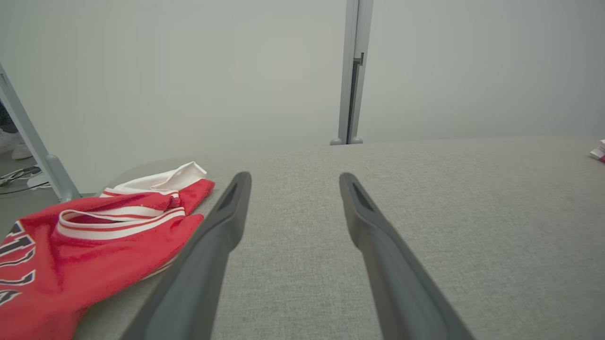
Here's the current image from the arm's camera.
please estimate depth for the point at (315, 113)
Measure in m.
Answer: Approx. 0.726 m.
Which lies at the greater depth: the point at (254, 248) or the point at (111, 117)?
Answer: The point at (111, 117).
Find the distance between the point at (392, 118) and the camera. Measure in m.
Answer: Approx. 0.749 m.
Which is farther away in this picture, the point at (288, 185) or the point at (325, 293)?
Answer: The point at (288, 185).
